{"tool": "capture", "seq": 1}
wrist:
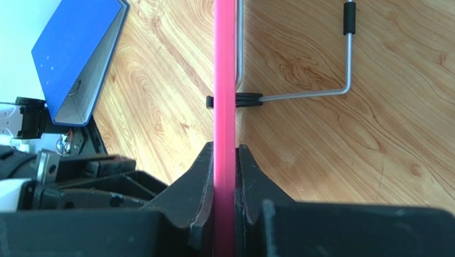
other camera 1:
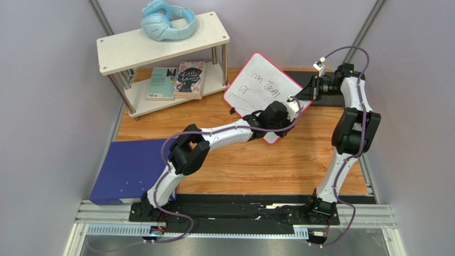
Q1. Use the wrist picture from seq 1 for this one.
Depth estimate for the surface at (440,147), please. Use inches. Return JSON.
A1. {"result_in": 9.1}

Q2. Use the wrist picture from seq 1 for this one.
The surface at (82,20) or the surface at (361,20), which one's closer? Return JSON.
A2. {"result": "surface at (361,20)"}

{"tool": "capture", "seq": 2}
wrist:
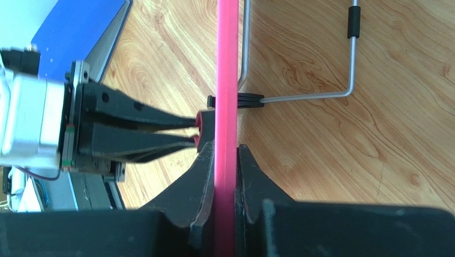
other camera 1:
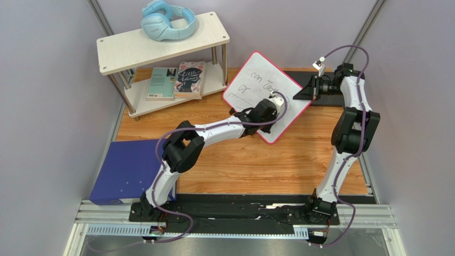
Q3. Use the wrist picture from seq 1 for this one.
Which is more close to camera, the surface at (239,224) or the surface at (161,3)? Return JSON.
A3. {"result": "surface at (239,224)"}

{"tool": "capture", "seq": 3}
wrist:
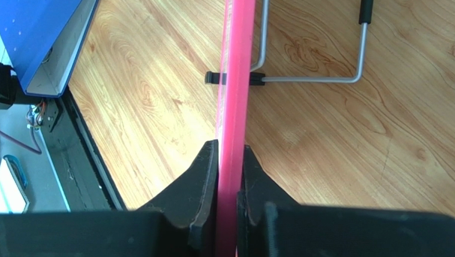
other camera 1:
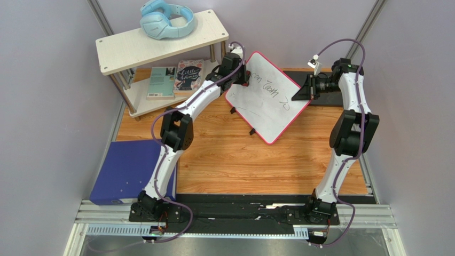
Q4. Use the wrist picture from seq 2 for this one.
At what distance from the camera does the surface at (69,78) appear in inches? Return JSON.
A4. {"result_in": 9.2}

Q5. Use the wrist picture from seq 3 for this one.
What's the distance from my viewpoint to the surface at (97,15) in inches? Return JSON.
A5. {"result_in": 22.8}

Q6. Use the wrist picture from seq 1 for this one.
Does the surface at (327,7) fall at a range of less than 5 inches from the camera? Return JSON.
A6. {"result": false}

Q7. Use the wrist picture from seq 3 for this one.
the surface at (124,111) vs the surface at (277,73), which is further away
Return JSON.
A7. {"result": "surface at (124,111)"}

